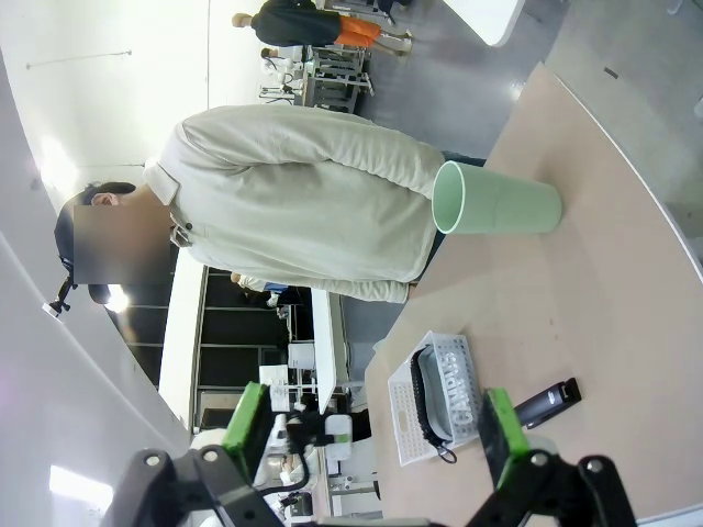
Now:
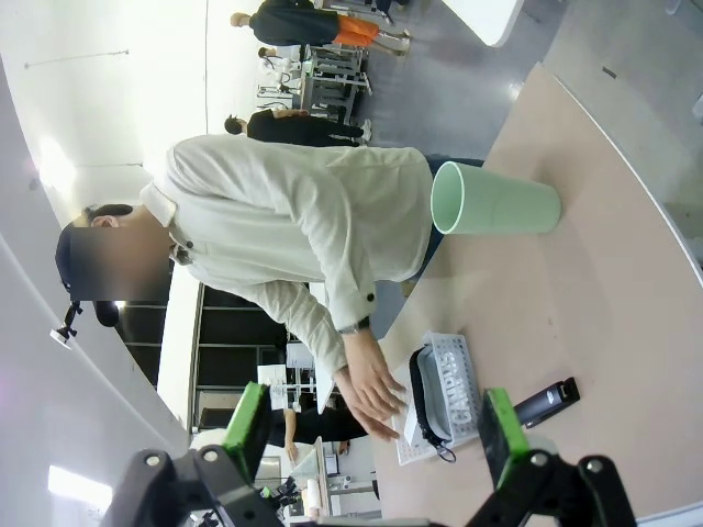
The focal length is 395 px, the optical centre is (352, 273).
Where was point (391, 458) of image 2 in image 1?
[392, 458]
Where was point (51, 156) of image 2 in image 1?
[52, 156]
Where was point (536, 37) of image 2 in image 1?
[537, 38]
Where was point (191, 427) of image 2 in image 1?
[193, 427]
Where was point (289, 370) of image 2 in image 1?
[291, 370]
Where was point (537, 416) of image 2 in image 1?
[538, 417]
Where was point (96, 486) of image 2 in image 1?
[97, 486]
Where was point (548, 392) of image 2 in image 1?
[549, 393]
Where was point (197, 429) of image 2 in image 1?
[198, 430]
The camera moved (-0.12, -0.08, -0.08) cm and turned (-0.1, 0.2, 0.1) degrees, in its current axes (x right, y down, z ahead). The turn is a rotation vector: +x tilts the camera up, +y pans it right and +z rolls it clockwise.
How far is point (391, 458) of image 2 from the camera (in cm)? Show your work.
In image 1: (392, 458)
Lens distortion: too large to triangulate
Depth by eye: about 108.1 cm
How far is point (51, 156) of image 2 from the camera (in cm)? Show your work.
In image 1: (52, 156)
Lens distortion: too large to triangulate
Depth by eye: about 420.2 cm
